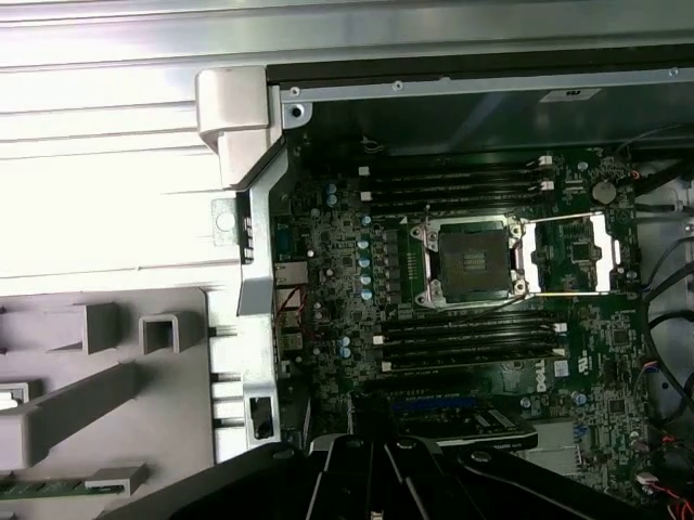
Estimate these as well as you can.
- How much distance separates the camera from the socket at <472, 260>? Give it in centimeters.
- Around 35.6 centimeters.
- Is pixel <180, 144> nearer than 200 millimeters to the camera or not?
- no
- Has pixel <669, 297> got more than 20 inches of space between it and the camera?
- no
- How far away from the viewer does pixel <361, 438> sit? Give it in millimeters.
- 122 millimeters.
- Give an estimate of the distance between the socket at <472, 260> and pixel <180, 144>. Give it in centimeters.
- I'd say 26.8 centimeters.
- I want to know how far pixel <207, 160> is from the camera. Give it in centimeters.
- Looks like 37.1 centimeters.
